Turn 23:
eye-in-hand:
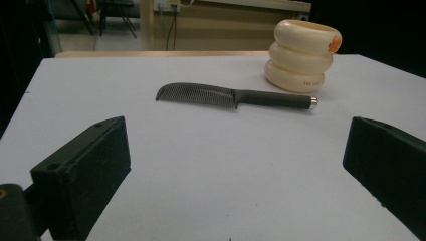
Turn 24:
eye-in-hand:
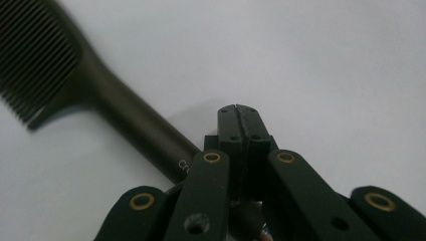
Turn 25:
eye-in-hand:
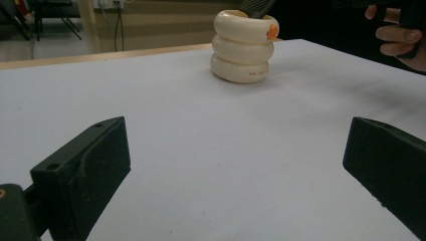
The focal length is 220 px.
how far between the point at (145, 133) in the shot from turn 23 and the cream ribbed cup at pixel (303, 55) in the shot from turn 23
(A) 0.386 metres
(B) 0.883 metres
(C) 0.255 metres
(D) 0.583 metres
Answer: C
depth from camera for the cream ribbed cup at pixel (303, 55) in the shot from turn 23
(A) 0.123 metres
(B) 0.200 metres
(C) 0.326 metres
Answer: C
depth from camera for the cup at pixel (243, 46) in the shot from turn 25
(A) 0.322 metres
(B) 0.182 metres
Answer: A
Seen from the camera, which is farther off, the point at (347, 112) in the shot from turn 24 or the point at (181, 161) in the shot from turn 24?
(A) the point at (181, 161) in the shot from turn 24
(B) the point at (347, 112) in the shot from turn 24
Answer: B
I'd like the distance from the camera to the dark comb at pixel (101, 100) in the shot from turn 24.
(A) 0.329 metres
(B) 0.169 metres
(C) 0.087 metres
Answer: C
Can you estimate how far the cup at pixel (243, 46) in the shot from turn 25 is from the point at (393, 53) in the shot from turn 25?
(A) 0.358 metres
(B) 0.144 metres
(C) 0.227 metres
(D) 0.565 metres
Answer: C
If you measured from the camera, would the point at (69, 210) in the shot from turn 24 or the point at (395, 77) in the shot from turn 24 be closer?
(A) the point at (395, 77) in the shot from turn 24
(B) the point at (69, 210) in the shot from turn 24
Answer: B
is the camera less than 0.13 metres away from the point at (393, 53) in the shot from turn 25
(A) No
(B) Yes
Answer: A
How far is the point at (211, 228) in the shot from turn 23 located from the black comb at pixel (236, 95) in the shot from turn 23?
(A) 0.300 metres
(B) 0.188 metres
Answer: B
